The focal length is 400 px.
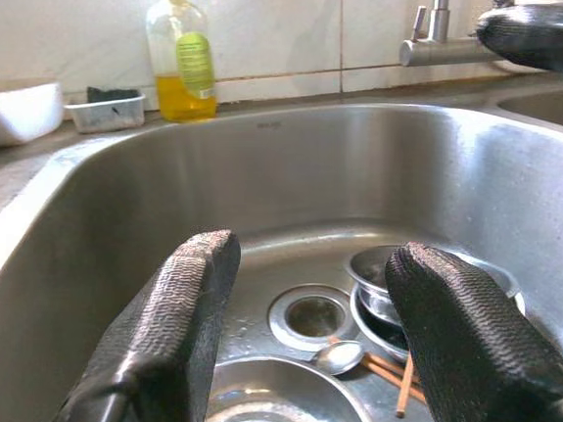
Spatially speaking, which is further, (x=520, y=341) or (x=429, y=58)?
(x=429, y=58)

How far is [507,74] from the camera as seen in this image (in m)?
0.618

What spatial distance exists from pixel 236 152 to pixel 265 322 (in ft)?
0.680

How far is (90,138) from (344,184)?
313 millimetres

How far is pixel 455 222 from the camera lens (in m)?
0.483

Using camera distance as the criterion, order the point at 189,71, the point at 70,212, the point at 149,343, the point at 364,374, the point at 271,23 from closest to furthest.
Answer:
the point at 149,343, the point at 70,212, the point at 364,374, the point at 189,71, the point at 271,23

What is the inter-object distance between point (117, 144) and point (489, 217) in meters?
0.407

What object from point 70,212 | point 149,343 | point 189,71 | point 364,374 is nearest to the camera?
point 149,343

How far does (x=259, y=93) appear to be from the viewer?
0.535 metres

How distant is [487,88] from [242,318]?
17.82 inches

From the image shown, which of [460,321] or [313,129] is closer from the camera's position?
[460,321]

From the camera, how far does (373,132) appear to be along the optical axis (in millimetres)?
511

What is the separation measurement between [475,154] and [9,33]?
0.537 metres

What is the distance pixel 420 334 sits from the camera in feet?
0.276

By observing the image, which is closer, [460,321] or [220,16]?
[460,321]

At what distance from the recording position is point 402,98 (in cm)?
52.3

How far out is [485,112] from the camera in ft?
1.446

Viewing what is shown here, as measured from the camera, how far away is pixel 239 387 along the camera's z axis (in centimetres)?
35.2

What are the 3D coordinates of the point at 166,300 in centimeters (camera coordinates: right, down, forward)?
(-1.9, 1.5, 6.6)

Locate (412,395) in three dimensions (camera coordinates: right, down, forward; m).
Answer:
(0.115, 0.161, 0.347)

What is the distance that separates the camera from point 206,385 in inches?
2.81

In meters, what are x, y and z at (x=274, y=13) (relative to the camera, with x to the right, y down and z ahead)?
(-0.009, -0.250, 0.500)

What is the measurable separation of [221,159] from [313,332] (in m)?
0.231
